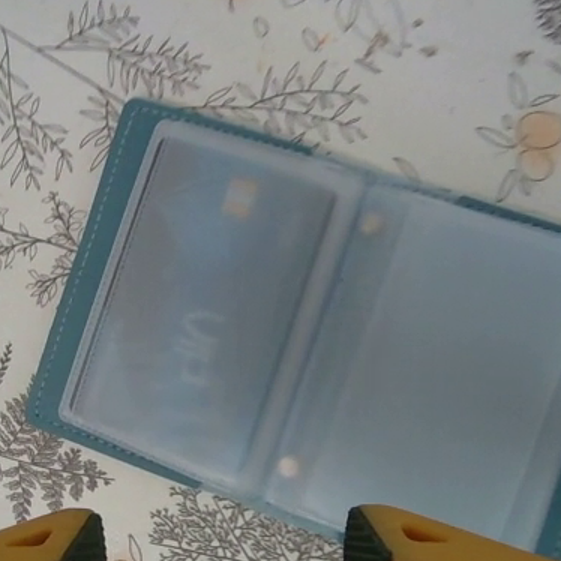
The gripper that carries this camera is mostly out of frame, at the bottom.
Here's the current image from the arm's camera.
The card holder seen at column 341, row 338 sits 8.4 centimetres from the gripper's fingertips.
